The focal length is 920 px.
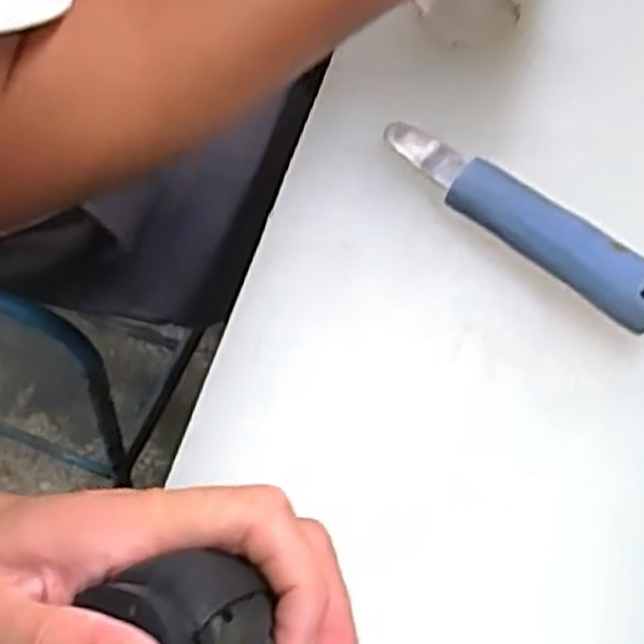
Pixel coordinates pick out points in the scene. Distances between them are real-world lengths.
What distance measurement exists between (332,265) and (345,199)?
0.035m

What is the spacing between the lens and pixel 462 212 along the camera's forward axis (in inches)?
18.22

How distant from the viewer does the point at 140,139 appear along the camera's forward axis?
42.1cm

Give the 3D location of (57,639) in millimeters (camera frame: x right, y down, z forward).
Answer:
(-69, 82, 227)

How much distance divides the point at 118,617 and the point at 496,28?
1.342ft

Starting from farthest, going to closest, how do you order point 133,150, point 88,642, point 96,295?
point 96,295, point 133,150, point 88,642

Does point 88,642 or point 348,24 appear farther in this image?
point 348,24

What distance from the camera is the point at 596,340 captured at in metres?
0.443

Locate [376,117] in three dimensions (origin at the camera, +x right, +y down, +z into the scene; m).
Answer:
(0.026, -0.100, 0.484)

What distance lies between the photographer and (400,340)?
0.438 m

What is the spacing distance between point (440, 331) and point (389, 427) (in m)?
0.051

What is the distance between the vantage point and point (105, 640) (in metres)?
0.226

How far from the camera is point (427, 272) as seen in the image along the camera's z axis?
0.448 m

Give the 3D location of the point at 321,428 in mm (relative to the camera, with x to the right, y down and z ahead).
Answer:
(0, 50, 430)

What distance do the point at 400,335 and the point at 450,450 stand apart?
0.058 metres

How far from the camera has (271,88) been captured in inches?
17.31

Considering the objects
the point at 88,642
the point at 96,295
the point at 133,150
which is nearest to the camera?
the point at 88,642

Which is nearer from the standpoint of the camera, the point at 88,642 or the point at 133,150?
the point at 88,642

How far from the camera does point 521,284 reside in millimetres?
449

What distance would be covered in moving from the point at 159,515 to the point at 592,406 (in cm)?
24.4

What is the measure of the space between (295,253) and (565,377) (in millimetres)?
138

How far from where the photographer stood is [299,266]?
1.437 feet

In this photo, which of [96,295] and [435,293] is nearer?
[435,293]
